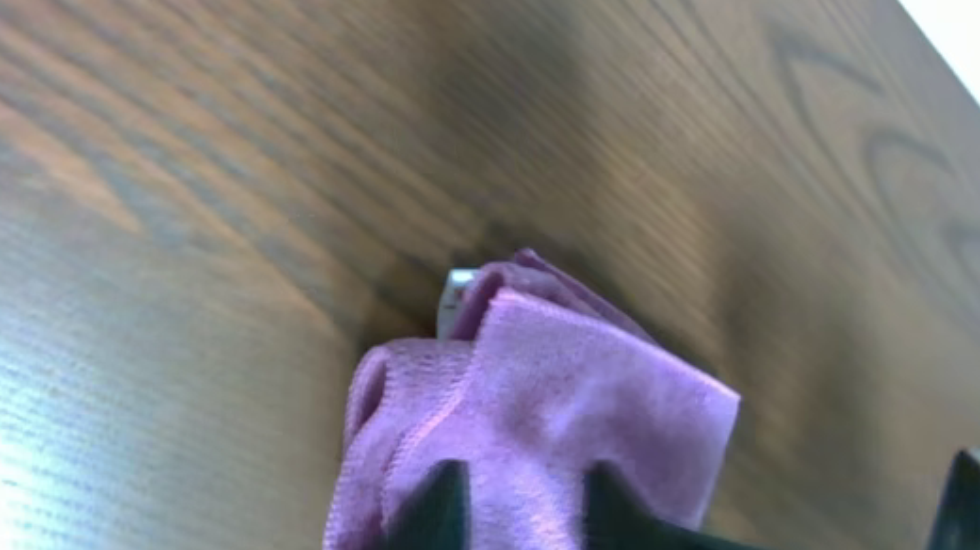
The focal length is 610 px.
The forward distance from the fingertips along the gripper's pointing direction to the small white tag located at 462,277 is fourteen centimetres.
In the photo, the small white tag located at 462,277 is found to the left of the gripper.
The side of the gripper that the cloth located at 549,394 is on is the right.
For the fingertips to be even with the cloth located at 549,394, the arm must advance eleven centimetres.
